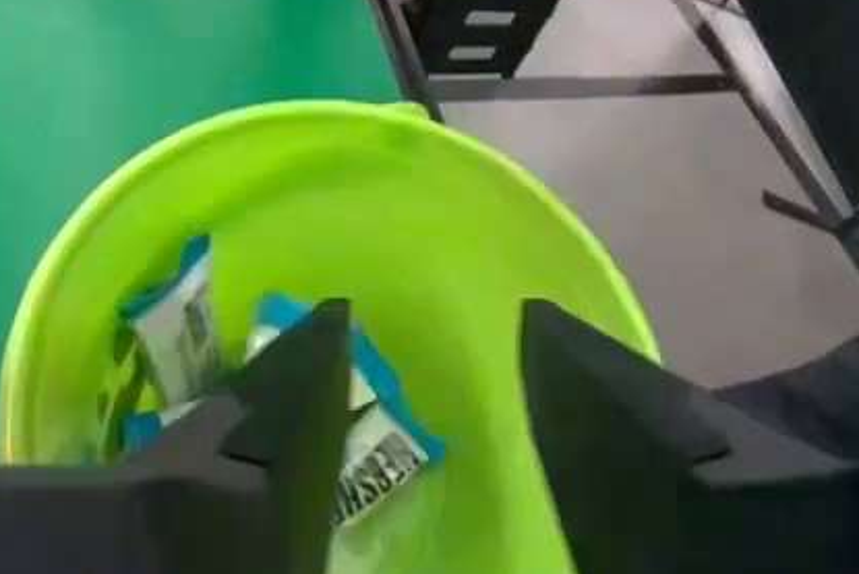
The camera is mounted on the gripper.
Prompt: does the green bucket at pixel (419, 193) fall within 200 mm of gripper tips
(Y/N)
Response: Y

